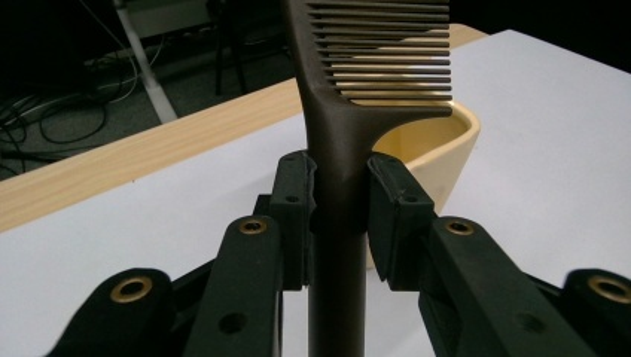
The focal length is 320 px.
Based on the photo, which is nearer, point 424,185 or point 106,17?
point 424,185

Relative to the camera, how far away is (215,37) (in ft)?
6.29

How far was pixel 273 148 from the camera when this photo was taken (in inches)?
13.12

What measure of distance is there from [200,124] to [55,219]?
0.579 ft

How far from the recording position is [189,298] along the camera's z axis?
67 mm

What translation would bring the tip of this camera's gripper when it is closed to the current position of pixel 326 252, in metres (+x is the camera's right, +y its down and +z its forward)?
(-0.007, 0.021, -0.012)

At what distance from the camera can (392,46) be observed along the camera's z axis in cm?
10.3

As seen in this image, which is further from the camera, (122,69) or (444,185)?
(122,69)

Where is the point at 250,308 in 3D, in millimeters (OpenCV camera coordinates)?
(-10, 21, 51)

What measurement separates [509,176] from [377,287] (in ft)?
0.59

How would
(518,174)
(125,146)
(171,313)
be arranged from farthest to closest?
(125,146)
(518,174)
(171,313)

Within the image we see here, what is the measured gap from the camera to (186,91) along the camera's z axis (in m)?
1.56

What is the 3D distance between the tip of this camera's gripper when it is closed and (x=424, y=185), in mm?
86

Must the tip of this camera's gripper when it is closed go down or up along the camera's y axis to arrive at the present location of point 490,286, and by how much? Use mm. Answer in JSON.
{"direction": "down", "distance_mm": 17}

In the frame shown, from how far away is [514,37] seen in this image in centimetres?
50.7

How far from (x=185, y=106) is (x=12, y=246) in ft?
4.39

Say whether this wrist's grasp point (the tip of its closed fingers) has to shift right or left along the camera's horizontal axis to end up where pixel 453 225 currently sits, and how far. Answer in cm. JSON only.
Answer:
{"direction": "right", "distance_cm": 2.1}

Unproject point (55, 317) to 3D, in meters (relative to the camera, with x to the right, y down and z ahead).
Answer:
(-0.174, 0.093, 0.215)

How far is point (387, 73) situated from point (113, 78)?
6.243ft

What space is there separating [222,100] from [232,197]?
132.2 centimetres

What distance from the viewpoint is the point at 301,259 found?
8.0 centimetres

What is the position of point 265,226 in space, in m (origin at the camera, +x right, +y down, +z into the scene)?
(-0.011, 0.011, 0.072)

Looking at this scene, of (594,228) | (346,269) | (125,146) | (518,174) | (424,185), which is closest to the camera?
(346,269)

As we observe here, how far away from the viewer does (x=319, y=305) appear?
101 mm

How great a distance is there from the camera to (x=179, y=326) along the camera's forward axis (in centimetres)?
6.1

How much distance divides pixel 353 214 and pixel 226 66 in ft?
5.67
